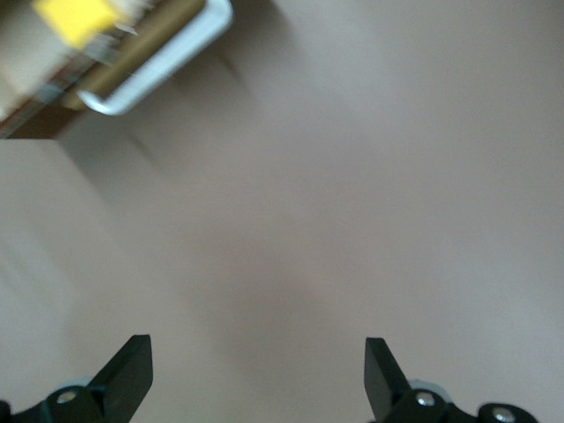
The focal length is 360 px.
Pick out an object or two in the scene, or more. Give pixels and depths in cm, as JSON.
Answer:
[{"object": "handle", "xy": [161, 58], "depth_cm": 36.9}]

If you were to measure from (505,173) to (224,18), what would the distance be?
400mm

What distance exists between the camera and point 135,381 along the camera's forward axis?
13.4cm

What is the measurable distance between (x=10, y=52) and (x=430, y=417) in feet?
1.669

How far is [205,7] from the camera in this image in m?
0.353

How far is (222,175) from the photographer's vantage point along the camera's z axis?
1.684 feet

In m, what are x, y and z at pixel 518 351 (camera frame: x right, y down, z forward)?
(0.340, 0.201, 0.512)

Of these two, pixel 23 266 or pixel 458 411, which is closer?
pixel 458 411

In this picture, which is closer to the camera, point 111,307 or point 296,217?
point 296,217

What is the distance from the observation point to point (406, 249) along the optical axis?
19.89 inches

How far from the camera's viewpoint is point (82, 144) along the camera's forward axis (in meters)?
0.524

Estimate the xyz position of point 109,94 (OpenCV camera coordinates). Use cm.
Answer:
(-18.0, -12.3, 38.0)

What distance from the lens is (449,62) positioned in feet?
1.526

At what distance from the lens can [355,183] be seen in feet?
1.636

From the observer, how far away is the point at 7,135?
1.242 ft

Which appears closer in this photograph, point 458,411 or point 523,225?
point 458,411

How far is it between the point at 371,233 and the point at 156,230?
12.22 inches

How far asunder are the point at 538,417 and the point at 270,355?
1.322 feet
